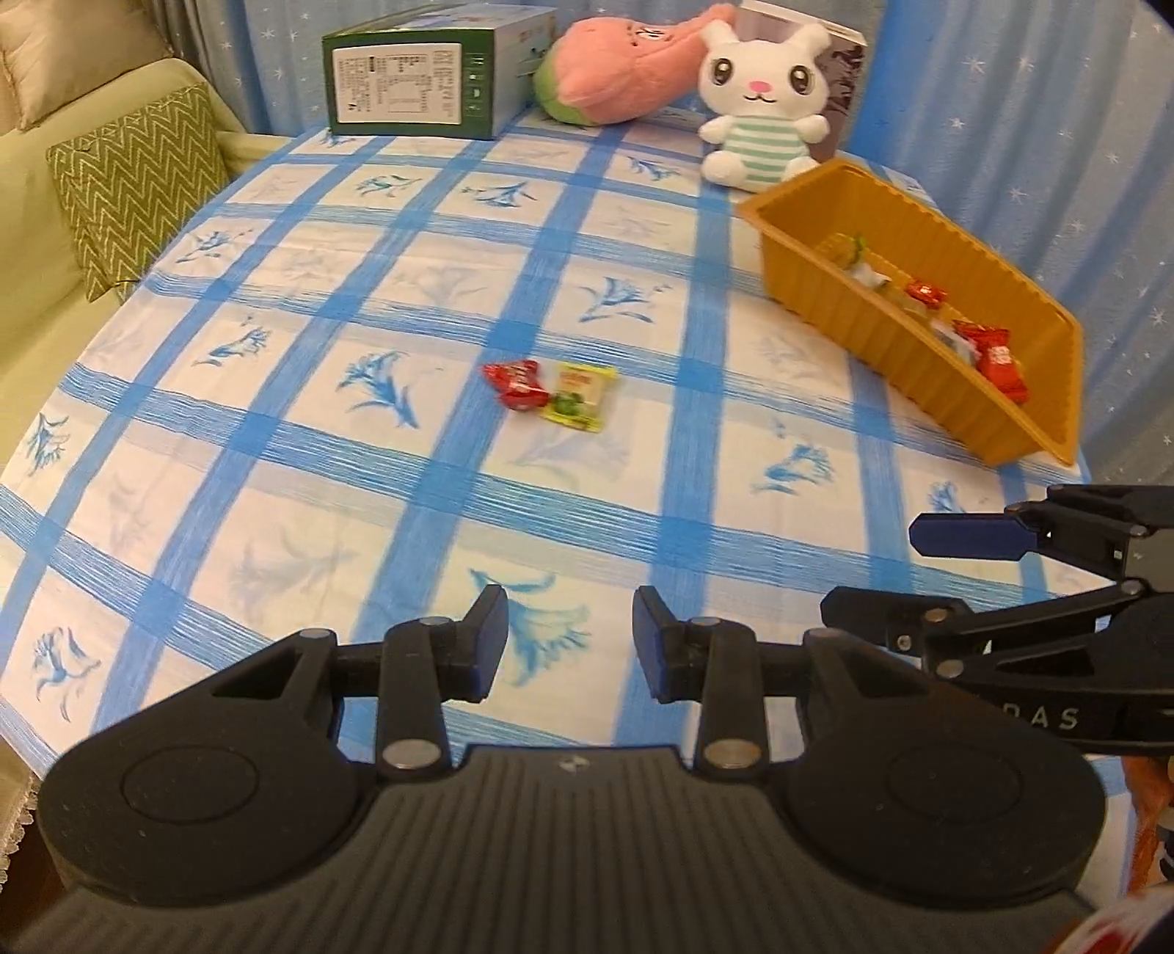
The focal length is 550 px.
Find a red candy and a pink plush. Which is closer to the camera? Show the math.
Red candy: at (515, 384), depth ~ 28.5 cm
Pink plush: at (616, 66), depth ~ 45.4 cm
Compare the depths: 28.5 < 45.4
Answer: red candy
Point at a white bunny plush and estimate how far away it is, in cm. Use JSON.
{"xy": [763, 96], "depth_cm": 39.1}
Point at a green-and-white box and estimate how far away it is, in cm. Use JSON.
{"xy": [434, 74], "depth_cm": 43.9}
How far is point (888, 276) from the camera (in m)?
0.40
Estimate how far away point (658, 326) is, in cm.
34.2
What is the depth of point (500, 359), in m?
0.31
